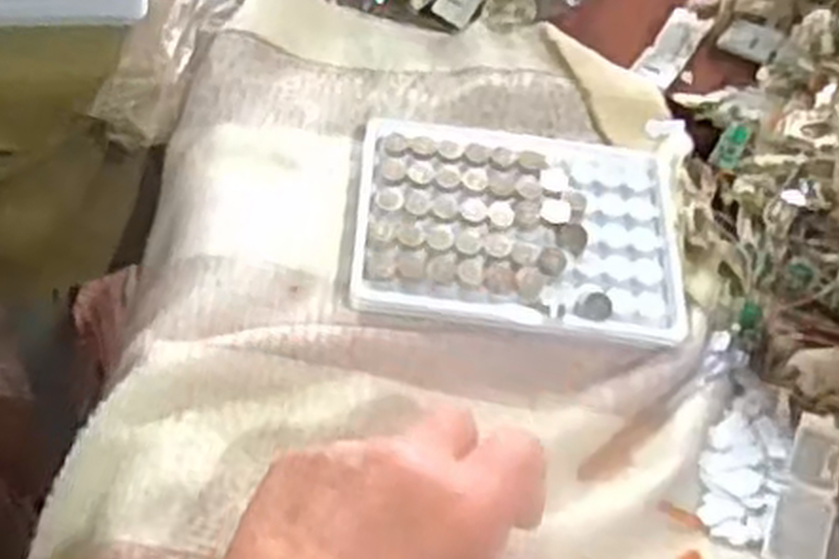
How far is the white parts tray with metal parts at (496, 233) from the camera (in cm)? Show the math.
Endpoints: (353, 216), (682, 259)
Physical span ≈ 13.6 cm
Apparent span = √((682 − 353)² + (259 − 216)²) = 332 px
Focal length ≈ 1120 px
Depth = focal length × physical span ÷ apparent span = 1120 × 13.6 ÷ 332 = 45.9 cm
